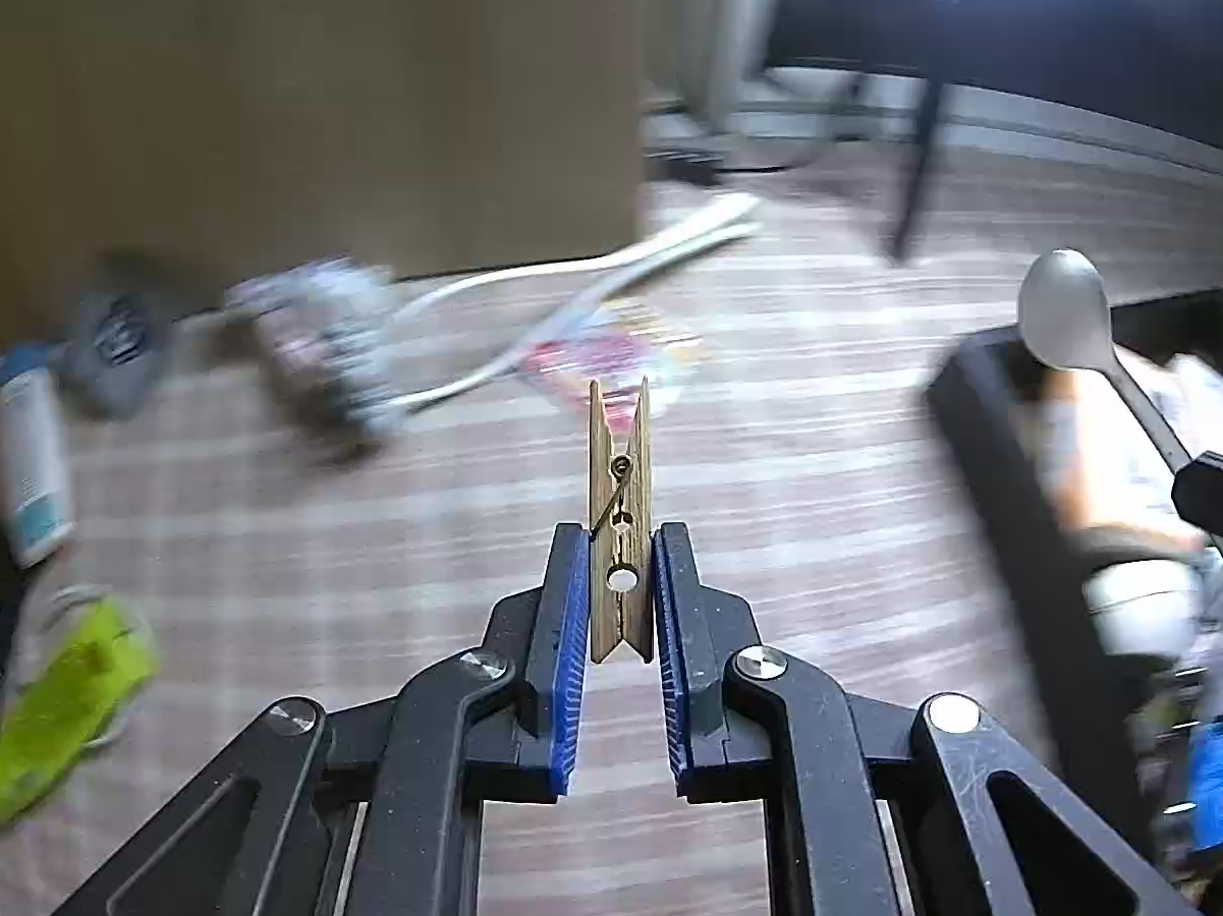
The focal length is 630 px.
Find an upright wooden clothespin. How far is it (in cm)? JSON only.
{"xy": [621, 514], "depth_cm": 12.0}
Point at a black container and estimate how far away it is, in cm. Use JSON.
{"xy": [970, 402], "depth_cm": 25.0}
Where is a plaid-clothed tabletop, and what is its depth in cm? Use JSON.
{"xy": [431, 555], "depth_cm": 24.3}
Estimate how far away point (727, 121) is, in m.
0.392
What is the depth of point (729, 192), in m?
0.371
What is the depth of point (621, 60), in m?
0.252
